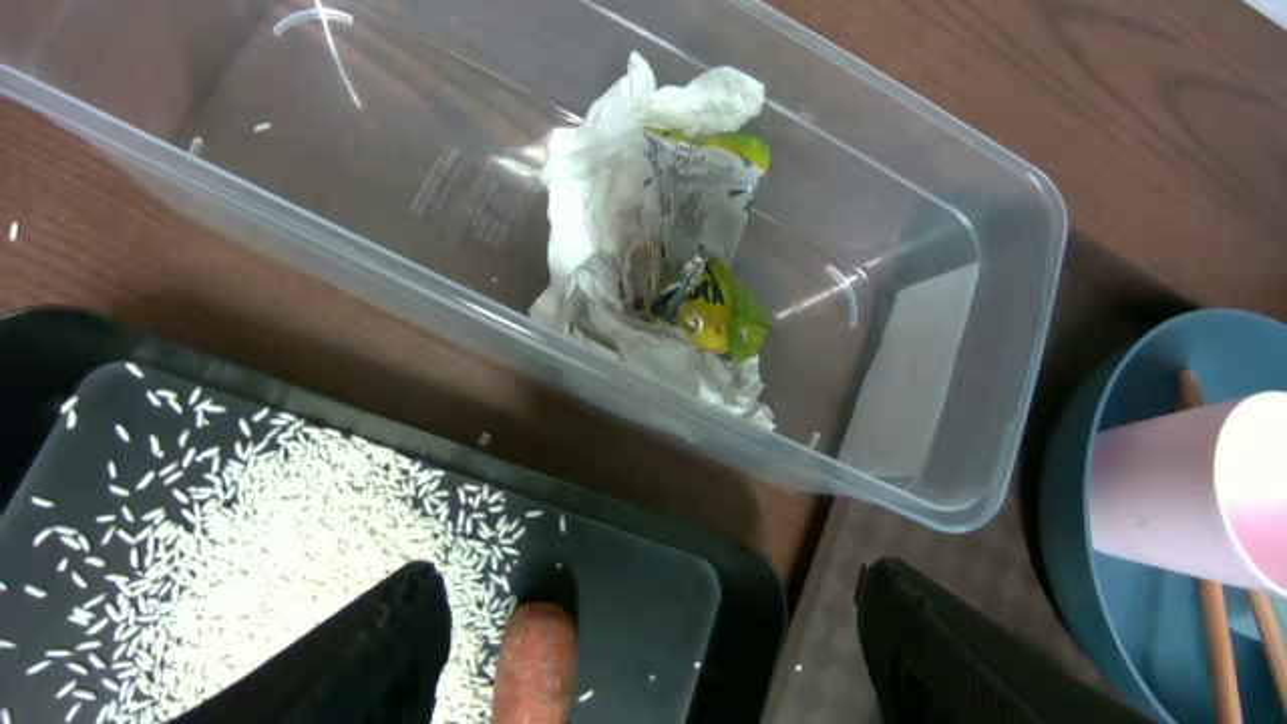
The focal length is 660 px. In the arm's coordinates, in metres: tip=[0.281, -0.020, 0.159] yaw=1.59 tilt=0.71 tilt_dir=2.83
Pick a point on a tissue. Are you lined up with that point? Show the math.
Tissue: at (596, 167)
Going straight down, the gripper lands at: (528, 535)
Offset right in the image ≈ 0.016 m
Offset up in the image ≈ 0.138 m
Image right, in the arm's axes = (cos(yaw), sin(yaw)) = (cos(1.59), sin(1.59)) = (-0.019, 1.000)
Image up, in the arm's axes = (-sin(yaw), cos(yaw)) = (-1.000, -0.019)
Move = offset right * image right + offset up * image up = 0.016 * (-0.019, 1.000) + 0.138 * (-1.000, -0.019) = (-0.138, 0.013) m
Target = tip + move = (0.281, -0.020) + (-0.138, 0.013) = (0.143, -0.007) m
Distance to move = sqrt((-0.138)^2 + 0.013^2) = 0.139 m
Lined up (within 0.02 m)? 0.139 >= 0.02, so no
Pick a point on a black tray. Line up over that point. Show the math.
Black tray: at (61, 342)
Going straight down, the gripper lands at: (528, 535)
Offset right in the image ≈ -0.154 m
Offset up in the image ≈ 0.061 m
Image right, in the arm's axes = (cos(yaw), sin(yaw)) = (cos(1.59), sin(1.59)) = (-0.019, 1.000)
Image up, in the arm's axes = (-sin(yaw), cos(yaw)) = (-1.000, -0.019)
Move = offset right * image right + offset up * image up = -0.154 * (-0.019, 1.000) + 0.061 * (-1.000, -0.019) = (-0.058, -0.155) m
Target = tip + move = (0.281, -0.020) + (-0.058, -0.155) = (0.223, -0.175) m
Distance to move = sqrt((-0.058)^2 + (-0.155)^2) = 0.165 m
Lined up before moving (within 0.02 m)? 0.165 >= 0.02, so no
